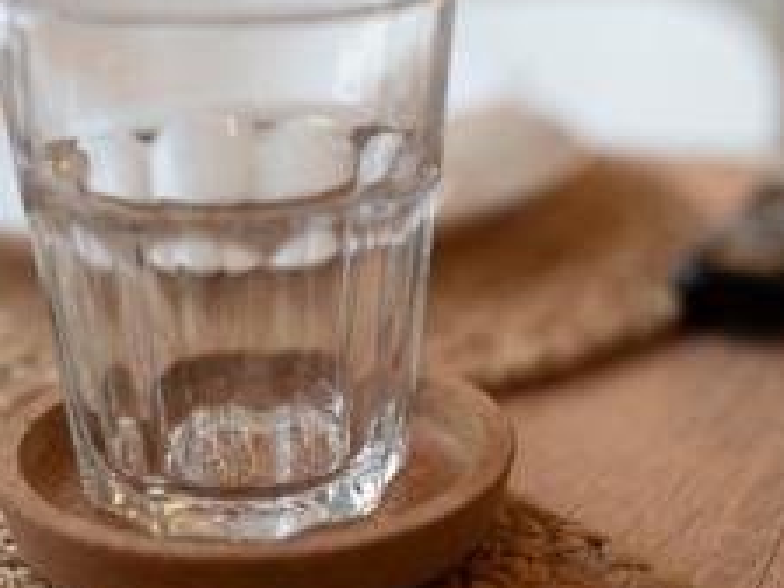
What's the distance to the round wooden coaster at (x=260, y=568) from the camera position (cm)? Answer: Maybe 49.7cm.
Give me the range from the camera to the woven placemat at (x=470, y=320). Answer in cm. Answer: About 68.9cm from the camera.
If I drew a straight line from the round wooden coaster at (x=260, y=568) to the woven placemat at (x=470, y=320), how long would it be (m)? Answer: roughly 0.204m
